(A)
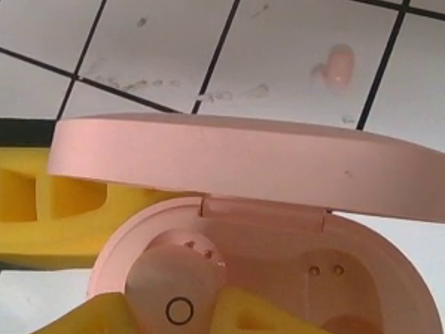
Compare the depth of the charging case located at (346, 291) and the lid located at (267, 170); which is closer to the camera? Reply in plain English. It's the lid.
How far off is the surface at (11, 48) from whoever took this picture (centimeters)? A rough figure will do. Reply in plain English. That's 44 centimetres.
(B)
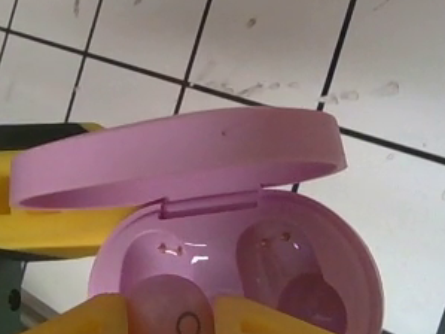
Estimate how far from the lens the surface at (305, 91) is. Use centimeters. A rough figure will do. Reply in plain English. It's about 37 centimetres away.
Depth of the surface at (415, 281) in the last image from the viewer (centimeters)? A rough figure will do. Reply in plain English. It's roughly 34 centimetres from the lens.
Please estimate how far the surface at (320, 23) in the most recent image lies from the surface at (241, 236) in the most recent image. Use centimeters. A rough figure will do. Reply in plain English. Somewhere around 27 centimetres.
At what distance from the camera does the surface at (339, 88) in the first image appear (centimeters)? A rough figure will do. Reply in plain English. Estimated at 35 centimetres.
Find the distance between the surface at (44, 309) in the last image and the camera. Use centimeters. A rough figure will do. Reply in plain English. It's roughly 46 centimetres from the lens.
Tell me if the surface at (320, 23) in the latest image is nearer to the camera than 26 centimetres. no
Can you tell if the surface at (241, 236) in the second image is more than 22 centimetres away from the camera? no
